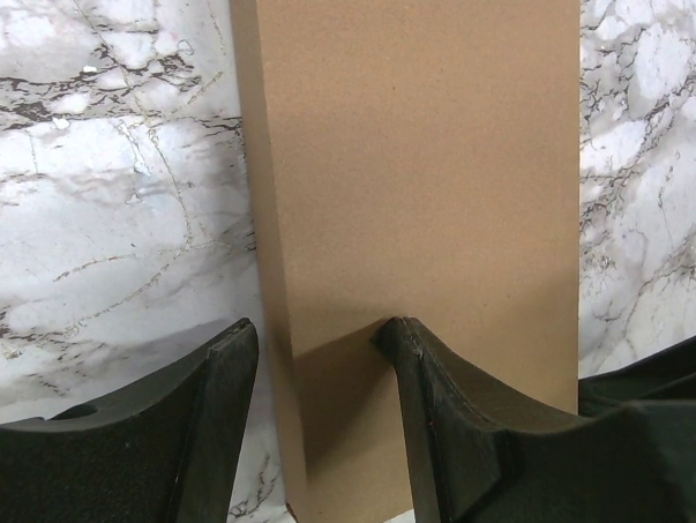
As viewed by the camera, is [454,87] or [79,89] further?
[454,87]

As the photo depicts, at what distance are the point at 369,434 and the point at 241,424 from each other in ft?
0.160

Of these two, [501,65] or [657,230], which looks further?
[657,230]

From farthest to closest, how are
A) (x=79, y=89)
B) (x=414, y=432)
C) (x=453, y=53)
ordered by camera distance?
1. (x=453, y=53)
2. (x=79, y=89)
3. (x=414, y=432)

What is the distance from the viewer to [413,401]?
108 millimetres

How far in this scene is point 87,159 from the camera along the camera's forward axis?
0.429 feet

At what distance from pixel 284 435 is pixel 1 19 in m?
0.148

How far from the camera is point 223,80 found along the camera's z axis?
14.9cm

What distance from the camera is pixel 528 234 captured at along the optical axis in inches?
6.78

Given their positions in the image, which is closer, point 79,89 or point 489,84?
point 79,89

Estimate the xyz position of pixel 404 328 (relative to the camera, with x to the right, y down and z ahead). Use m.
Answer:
(0.016, 0.019, 0.131)

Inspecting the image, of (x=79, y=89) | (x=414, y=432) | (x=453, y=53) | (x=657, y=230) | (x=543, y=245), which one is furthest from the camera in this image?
(x=657, y=230)

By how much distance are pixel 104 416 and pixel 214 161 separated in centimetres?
9.8

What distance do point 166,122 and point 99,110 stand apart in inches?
0.73

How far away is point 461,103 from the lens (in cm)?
15.2

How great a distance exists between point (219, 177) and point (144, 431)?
0.330ft

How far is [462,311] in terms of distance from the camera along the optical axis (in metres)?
0.162

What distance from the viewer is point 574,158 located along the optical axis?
180 millimetres

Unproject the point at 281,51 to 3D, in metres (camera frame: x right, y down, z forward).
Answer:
(-0.018, -0.058, 0.125)

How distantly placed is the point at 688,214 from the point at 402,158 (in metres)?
0.280

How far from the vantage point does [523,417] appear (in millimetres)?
68

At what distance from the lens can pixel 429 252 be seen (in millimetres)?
152

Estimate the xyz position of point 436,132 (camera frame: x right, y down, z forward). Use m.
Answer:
(0.029, -0.042, 0.149)
